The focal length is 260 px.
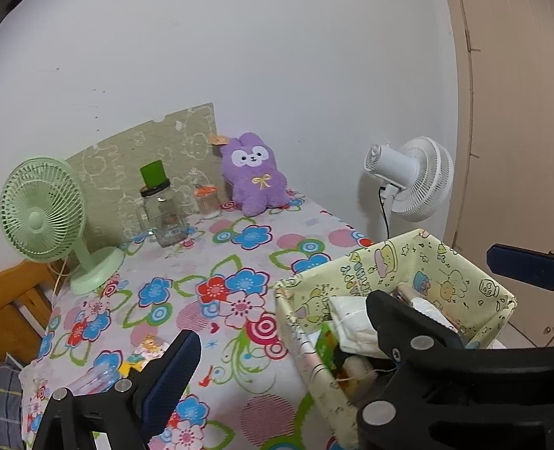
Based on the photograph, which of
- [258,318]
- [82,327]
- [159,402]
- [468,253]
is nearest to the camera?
[159,402]

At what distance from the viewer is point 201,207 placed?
616mm

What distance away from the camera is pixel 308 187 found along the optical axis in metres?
0.803

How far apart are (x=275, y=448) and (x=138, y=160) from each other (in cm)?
65.3

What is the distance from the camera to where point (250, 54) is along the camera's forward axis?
1.873ft

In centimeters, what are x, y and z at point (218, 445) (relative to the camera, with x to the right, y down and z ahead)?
(-6.3, 21.0, 17.4)

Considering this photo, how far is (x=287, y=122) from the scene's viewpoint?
2.268ft

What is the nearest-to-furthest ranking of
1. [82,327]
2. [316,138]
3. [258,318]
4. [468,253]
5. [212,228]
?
1. [258,318]
2. [82,327]
3. [212,228]
4. [316,138]
5. [468,253]

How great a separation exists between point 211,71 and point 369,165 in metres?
0.521

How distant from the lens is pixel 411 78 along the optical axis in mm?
764

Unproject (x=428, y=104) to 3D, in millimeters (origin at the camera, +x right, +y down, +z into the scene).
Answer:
(610, -533, 845)

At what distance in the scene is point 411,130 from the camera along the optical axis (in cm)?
86.8

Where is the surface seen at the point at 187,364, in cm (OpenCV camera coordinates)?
(-4.0, 5.8, 9.3)

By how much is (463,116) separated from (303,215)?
95.8 centimetres

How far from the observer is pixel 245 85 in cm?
60.6

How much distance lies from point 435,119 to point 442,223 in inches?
22.13

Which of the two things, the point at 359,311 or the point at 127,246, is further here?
the point at 127,246

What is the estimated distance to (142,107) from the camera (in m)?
0.524

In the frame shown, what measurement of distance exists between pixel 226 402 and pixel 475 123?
1.262m

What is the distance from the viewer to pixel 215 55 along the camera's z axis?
0.539 m

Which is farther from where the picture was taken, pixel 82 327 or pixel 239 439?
pixel 82 327

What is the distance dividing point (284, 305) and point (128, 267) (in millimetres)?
454

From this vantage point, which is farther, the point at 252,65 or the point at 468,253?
the point at 468,253
